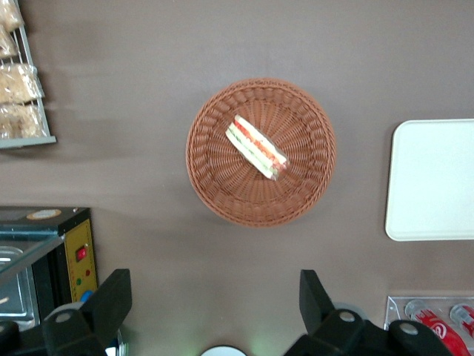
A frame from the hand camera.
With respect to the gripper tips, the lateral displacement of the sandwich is 45 millimeters right.
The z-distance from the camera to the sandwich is 525 millimeters.
